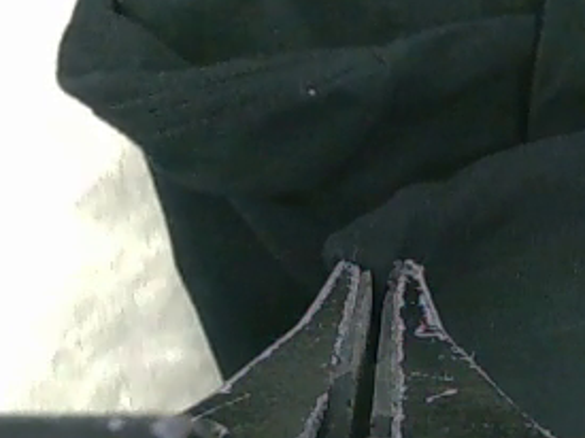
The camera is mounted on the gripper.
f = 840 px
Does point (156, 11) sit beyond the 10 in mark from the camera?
No
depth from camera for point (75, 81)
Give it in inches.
Roughly 7.1 in from the viewpoint.
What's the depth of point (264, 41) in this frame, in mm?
That's 191 mm.
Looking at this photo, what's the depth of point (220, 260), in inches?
Maybe 7.9 in.
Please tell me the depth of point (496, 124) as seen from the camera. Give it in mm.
Looks like 206 mm.
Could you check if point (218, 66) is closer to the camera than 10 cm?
No
